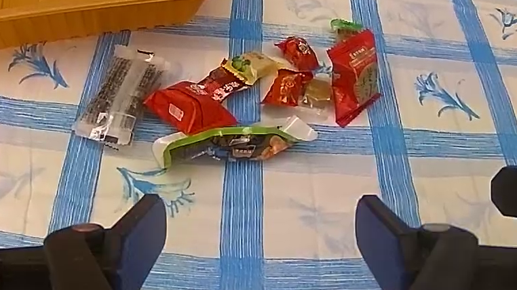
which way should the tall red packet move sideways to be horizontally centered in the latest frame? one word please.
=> left
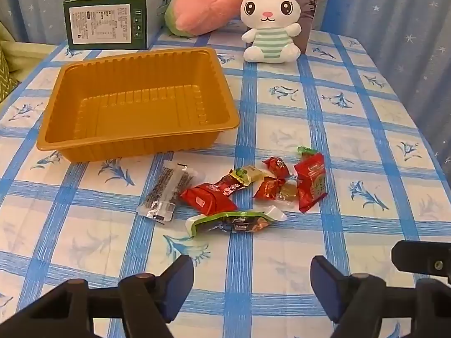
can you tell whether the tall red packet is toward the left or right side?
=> right
